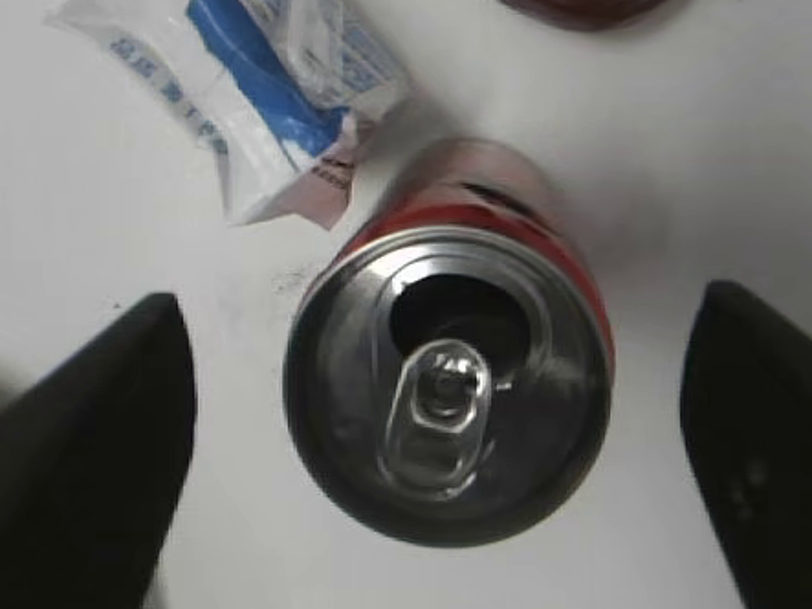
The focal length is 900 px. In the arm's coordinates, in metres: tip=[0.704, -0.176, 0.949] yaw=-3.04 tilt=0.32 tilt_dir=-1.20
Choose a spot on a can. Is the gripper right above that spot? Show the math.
Can: at (449, 364)
Where the gripper would land: (453, 313)
Offset right in the image ~ -0.001 m
Offset up in the image ~ -0.008 m
Image right, in the arm's axes = (cos(yaw), sin(yaw)) = (cos(-3.04), sin(-3.04)) = (-0.995, -0.101)
Image up, in the arm's axes = (-sin(yaw), cos(yaw)) = (0.101, -0.995)
Move = offset right * image right + offset up * image up = -0.001 * (-0.995, -0.101) + (-0.008) * (0.101, -0.995) = (0.000, 0.008) m
Target = tip + move = (0.704, -0.176) + (0.000, 0.008) = (0.704, -0.168) m
Length of the move = sqrt(0.000**2 + 0.008**2) = 0.008 m
Lined up (within 0.02 m)? 0.008 < 0.02, so yes
